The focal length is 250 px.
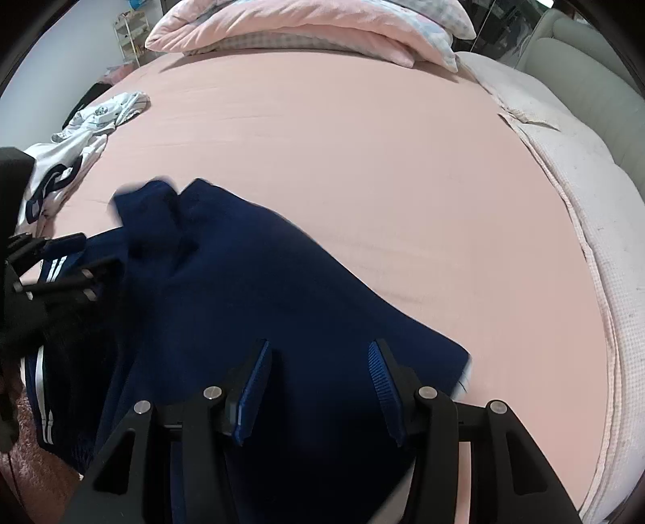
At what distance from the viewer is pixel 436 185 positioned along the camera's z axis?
0.195 metres

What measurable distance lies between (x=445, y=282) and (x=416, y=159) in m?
0.130

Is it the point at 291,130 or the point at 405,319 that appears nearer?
the point at 405,319

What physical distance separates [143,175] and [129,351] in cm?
19.9

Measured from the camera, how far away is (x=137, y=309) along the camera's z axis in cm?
13.8

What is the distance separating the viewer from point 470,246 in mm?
169

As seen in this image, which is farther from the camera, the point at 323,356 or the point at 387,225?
the point at 387,225

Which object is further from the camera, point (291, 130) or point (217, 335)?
point (291, 130)

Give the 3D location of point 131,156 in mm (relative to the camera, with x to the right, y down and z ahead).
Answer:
(-259, -167, 230)

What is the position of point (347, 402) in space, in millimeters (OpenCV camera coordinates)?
(12, 62, 117)

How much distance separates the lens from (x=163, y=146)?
9.07 inches

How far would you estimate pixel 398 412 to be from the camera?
6.9 centimetres

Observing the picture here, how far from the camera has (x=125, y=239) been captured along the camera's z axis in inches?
6.11

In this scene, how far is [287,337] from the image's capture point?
131 mm

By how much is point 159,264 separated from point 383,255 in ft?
0.519

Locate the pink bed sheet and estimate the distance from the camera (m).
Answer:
(363, 161), 0.205 m

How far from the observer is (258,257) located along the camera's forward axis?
0.150 meters

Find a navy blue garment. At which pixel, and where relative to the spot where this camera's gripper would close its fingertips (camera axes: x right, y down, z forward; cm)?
(250, 290), offset (-4.4, -3.1, 1.3)

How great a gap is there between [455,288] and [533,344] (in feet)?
0.273
